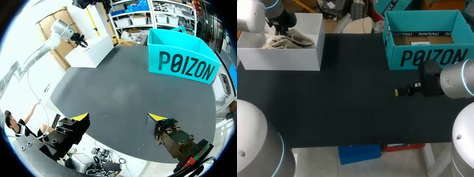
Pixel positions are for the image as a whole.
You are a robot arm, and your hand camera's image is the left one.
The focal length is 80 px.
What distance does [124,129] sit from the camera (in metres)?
0.25

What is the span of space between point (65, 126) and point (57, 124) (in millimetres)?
1959

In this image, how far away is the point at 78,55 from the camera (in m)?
0.48

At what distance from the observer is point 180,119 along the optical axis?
201 mm

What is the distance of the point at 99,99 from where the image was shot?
1.187ft

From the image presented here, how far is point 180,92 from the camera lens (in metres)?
0.26

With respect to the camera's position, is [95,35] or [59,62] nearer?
[59,62]

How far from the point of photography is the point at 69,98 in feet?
1.42

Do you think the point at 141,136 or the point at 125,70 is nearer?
the point at 141,136

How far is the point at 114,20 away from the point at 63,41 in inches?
64.08

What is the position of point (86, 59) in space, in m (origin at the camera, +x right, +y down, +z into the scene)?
(-0.219, -0.193, 0.478)

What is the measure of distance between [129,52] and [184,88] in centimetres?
43.1

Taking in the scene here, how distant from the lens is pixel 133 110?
0.29m

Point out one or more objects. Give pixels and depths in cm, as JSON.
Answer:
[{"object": "teal box", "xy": [181, 64], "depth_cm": 24.0}]

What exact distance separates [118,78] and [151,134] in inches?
11.99

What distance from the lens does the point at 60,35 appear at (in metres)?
0.33

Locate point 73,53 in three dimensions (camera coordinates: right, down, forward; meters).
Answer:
(-0.455, -0.339, 0.635)

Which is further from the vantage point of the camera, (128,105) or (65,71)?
(65,71)
